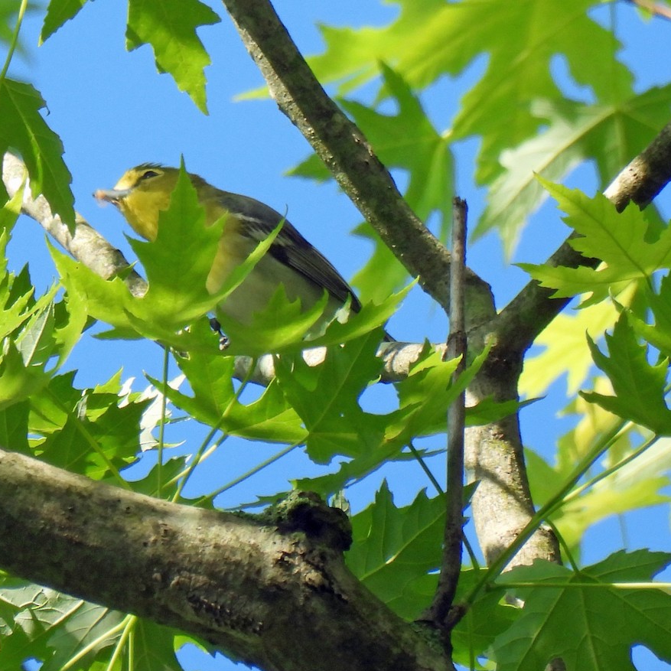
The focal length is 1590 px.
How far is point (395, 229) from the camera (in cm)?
86.8
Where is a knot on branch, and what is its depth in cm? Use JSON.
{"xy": [311, 519], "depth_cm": 59.6}
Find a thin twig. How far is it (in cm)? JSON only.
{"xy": [454, 440], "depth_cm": 61.6}
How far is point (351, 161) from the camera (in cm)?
87.3
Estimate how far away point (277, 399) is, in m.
0.650
